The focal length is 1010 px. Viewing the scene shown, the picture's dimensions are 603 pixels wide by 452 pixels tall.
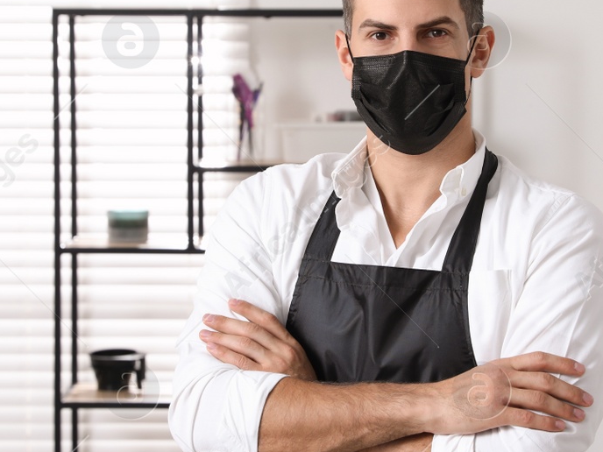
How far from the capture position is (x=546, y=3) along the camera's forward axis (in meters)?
2.76

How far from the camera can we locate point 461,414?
1340 millimetres

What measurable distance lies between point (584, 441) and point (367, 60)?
24.2 inches

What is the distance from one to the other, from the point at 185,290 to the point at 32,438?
62cm

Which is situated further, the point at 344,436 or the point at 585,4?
the point at 585,4

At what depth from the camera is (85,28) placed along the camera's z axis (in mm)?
2871

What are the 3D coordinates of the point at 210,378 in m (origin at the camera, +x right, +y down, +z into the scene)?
(-0.13, 0.22, 1.45)

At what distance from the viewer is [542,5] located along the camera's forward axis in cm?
276

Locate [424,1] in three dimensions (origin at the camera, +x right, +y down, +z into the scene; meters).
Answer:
(0.18, -0.32, 1.44)

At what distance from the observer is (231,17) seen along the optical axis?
2798 millimetres

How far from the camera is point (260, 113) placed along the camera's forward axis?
2.89 m

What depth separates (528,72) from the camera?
278 centimetres

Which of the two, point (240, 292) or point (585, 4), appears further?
point (585, 4)

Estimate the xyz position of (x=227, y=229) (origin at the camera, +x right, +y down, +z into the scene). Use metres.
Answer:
(-0.12, 0.00, 1.57)

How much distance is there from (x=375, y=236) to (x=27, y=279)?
169 centimetres

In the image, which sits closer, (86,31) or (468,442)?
(468,442)

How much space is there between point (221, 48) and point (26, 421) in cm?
122

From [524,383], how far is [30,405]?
197 cm

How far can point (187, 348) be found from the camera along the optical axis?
1.54m

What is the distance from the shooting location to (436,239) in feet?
4.93

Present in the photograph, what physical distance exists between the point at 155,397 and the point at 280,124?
784mm
